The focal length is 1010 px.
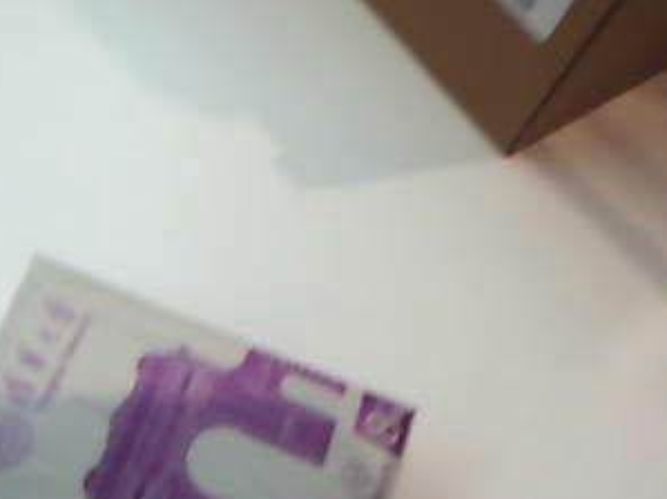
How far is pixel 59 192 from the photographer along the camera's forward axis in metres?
0.22

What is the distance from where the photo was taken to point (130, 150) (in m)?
0.23

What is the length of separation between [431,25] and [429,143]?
0.095ft

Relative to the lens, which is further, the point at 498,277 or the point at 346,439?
the point at 498,277

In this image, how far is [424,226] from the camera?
0.24 m

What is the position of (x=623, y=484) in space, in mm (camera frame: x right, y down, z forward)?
(59, 49, 221)

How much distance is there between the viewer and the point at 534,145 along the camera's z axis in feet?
0.86

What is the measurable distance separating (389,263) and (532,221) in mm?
39

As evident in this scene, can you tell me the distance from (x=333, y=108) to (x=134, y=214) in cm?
5.9

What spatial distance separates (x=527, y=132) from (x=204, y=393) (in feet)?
0.37

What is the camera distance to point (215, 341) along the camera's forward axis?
17.9cm

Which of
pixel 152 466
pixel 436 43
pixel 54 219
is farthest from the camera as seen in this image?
pixel 436 43

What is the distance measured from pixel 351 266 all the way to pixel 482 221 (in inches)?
1.43

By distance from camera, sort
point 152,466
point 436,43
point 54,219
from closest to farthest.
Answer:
point 152,466 < point 54,219 < point 436,43

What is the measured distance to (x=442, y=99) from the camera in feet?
0.86

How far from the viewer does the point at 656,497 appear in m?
0.22

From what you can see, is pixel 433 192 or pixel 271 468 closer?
pixel 271 468

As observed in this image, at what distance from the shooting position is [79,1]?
0.814 ft

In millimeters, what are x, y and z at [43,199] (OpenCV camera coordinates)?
(-64, -11, 218)

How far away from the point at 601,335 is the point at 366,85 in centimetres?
8.2

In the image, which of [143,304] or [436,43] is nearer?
[143,304]

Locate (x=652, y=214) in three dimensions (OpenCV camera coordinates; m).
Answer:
(0.077, -0.009, 0.259)

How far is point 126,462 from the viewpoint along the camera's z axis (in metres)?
0.16
